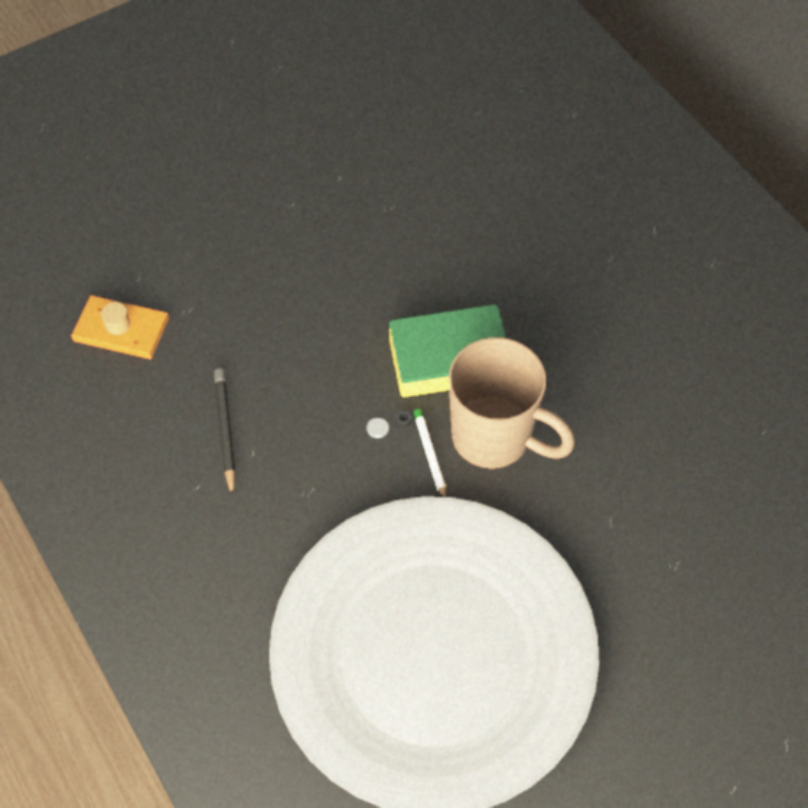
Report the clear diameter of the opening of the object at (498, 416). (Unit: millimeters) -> 77 mm
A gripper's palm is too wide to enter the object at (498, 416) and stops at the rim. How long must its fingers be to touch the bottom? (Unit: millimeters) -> 88 mm
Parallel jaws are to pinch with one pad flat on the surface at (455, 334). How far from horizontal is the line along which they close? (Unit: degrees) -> 90°
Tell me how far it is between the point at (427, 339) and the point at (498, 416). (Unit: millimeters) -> 94 mm
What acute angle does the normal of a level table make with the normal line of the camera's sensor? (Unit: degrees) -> 29°
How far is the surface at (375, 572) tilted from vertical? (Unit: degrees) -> 73°
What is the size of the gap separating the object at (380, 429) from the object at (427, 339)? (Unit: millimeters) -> 30 mm
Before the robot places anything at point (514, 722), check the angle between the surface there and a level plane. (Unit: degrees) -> 17°
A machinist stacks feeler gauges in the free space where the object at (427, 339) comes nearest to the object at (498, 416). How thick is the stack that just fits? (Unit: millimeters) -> 14 mm
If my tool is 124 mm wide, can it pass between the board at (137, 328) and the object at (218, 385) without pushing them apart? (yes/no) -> no
